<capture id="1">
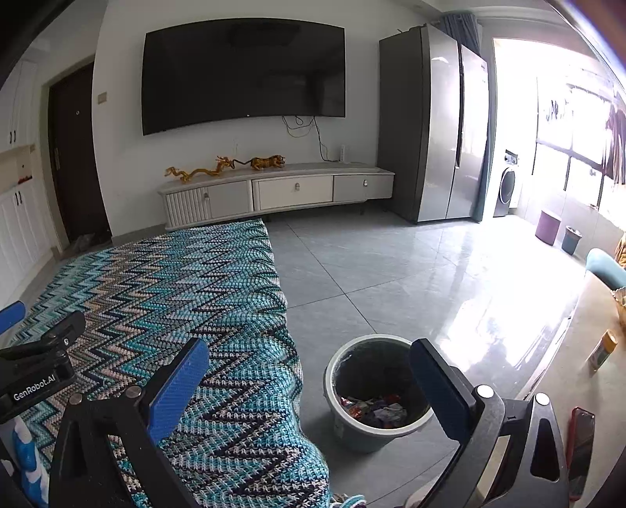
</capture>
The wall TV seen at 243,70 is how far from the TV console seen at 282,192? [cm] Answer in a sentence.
It's about 99.2 centimeters.
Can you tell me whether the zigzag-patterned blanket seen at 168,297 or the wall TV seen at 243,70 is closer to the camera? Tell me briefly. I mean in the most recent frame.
The zigzag-patterned blanket, I think.
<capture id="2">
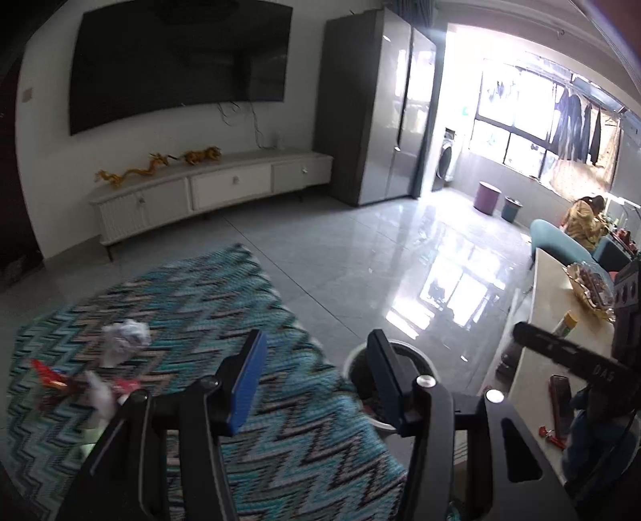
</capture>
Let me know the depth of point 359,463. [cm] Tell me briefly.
Maybe 20.0 centimeters.
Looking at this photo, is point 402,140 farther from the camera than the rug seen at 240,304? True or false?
true
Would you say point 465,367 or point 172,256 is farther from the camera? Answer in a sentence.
Point 172,256 is more distant.
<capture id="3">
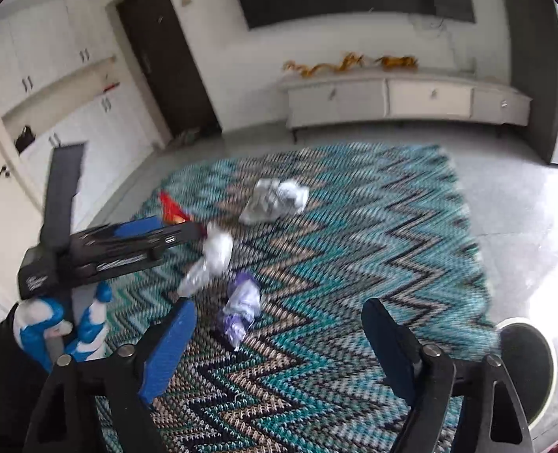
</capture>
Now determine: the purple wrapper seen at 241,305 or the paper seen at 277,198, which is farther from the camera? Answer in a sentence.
The paper is more distant.
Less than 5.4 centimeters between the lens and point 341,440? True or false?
false
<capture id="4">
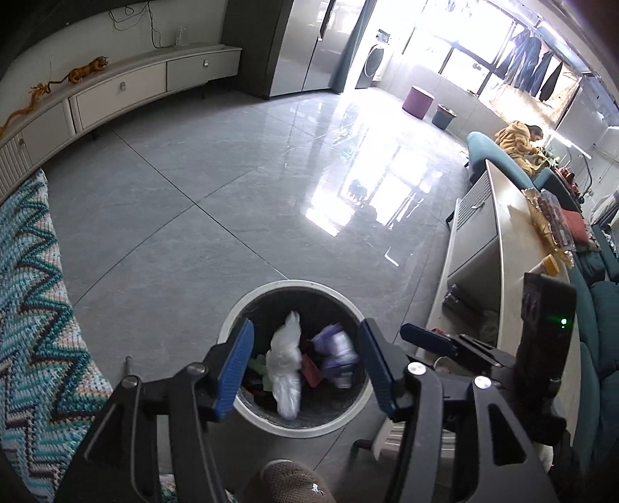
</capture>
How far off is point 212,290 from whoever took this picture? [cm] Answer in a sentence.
It's roughly 61.5 centimeters from the lens.
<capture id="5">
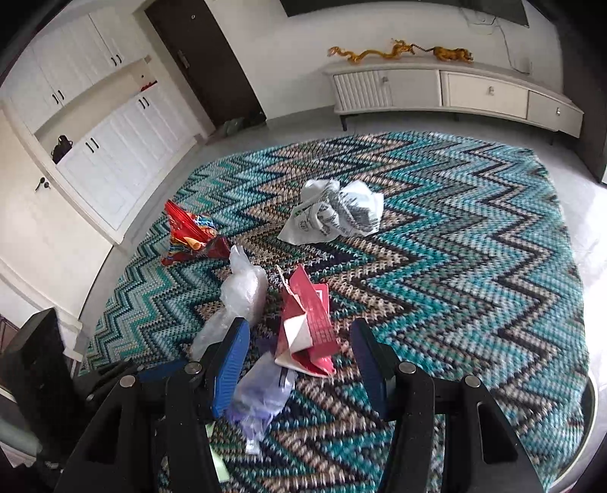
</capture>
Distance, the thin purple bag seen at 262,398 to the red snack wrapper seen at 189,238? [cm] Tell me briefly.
About 15.9 centimeters.
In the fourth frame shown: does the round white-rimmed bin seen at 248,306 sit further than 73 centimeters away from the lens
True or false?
false
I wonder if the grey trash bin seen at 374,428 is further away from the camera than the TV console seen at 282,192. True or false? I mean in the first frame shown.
false
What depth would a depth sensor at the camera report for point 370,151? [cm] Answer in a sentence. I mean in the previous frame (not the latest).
The depth is 130.1 centimeters.
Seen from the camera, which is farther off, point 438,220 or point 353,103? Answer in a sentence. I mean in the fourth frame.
Point 353,103 is the more distant one.
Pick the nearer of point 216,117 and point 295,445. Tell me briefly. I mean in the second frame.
Point 295,445, by the look of it.
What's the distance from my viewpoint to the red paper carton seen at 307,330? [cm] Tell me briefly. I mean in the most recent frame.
Close to 12.8 centimeters.
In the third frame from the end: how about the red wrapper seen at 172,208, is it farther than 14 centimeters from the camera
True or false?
true
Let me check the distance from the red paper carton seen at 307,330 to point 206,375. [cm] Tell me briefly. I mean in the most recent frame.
Roughly 6.6 centimeters in a straight line.
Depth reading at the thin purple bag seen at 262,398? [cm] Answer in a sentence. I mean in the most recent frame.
It's roughly 11.9 centimeters from the lens.
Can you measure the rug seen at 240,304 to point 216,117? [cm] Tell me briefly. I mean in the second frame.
~161.1 centimeters
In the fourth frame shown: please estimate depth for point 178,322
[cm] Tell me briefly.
Estimated at 54.1 centimeters.
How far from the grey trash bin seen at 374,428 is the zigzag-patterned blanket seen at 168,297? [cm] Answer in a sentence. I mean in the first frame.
I'd say 40.1 centimeters.
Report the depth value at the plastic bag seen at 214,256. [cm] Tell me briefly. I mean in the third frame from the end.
Somewhere near 26.4 centimeters.
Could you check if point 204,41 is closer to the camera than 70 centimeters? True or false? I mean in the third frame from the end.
false
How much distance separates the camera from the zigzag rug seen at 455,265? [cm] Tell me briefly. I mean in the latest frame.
Somewhere near 14.7 centimeters.
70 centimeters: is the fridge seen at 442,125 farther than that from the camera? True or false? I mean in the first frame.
true
